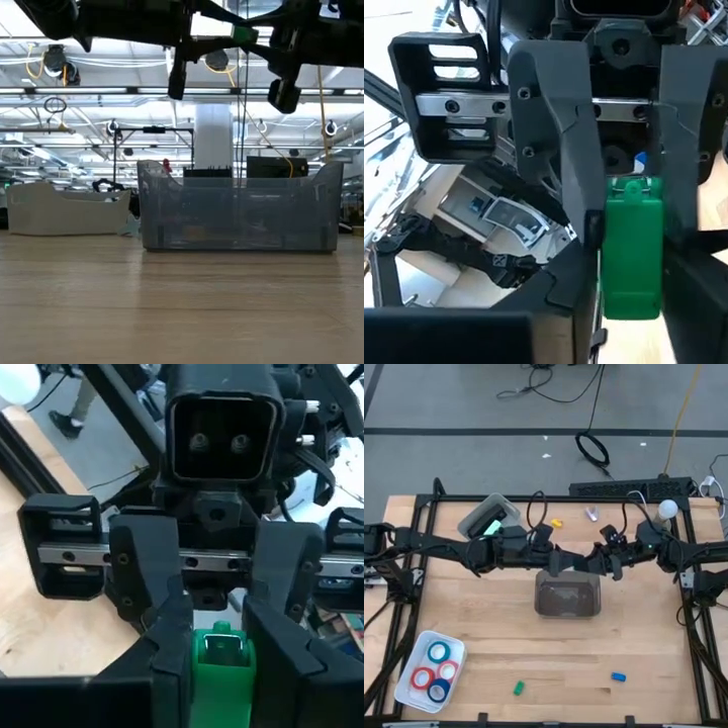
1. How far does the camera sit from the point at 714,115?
I'd estimate 122 mm.
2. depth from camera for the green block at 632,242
86 mm.
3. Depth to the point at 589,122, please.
Close to 104 mm.
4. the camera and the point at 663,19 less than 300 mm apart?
yep
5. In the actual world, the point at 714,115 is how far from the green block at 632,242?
About 71 mm apart.
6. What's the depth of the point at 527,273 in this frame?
The depth is 872 mm.
